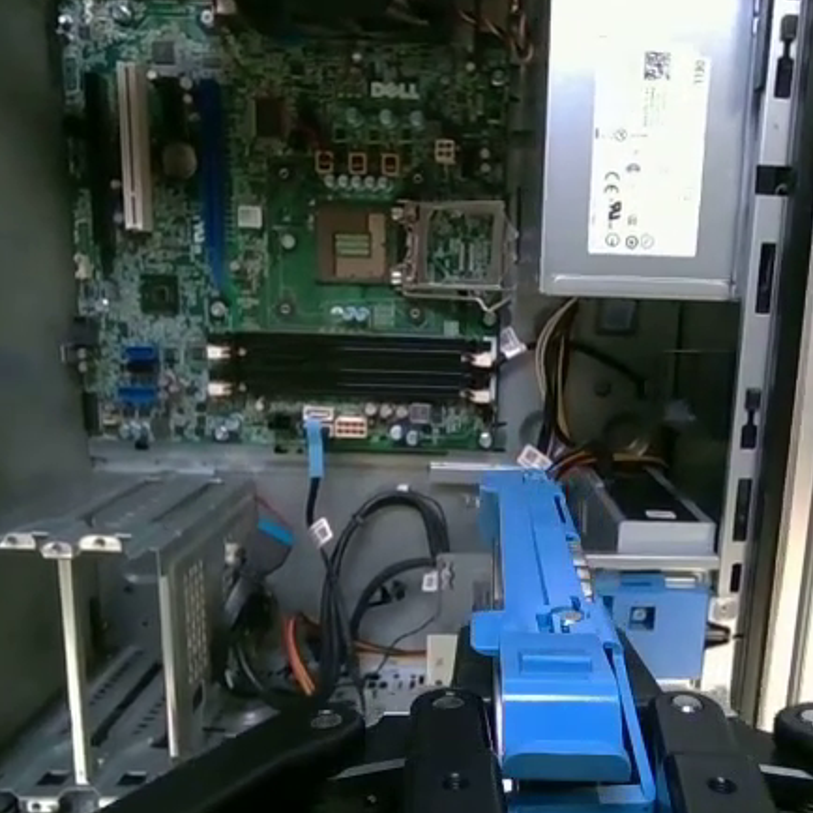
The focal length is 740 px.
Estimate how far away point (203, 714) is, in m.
0.369
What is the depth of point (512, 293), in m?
0.431
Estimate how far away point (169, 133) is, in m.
0.404
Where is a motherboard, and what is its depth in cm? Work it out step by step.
Location: (296, 235)
Endpoints: (73, 222), (510, 222)
Apparent size = 510 - 73 = 437 px
Physical size ≈ 24.6 cm
Distance = focal length · physical size / apparent size = 740 · 24.6 / 437 = 41.7 cm
